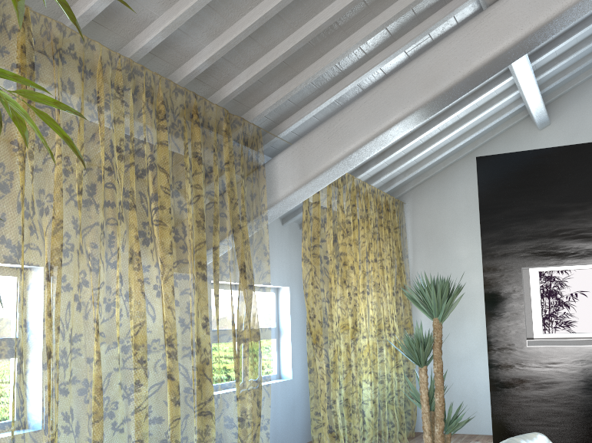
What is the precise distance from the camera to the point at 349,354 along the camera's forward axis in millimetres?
17163

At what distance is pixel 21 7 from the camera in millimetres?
1203

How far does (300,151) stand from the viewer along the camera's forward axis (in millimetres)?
4768

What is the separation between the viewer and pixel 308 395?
709 centimetres

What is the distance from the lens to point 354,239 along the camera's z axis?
62.4ft

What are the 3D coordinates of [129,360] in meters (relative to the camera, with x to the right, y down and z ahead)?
(-1.90, 1.59, 7.71)

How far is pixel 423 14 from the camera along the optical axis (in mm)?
4616

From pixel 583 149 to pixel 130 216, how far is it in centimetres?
812

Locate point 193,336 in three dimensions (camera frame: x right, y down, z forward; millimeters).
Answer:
(-1253, 1399, 8242)

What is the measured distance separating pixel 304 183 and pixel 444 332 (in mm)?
3443

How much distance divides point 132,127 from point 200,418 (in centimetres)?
507

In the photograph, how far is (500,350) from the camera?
556 centimetres

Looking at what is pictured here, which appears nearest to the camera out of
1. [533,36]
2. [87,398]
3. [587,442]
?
[533,36]

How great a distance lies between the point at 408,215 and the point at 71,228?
151 inches

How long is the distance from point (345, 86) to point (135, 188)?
14.5ft

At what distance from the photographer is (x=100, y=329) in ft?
22.7

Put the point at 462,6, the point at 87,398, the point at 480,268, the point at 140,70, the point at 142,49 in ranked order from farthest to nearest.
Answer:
the point at 140,70, the point at 480,268, the point at 87,398, the point at 462,6, the point at 142,49

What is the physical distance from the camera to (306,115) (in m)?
5.00

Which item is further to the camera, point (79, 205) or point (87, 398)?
point (79, 205)

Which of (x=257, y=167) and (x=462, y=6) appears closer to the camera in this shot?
(x=462, y=6)

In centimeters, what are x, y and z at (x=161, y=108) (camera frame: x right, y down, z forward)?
(-257, -216, 1310)

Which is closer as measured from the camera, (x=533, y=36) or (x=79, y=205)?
(x=533, y=36)

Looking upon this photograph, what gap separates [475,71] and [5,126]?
5567mm
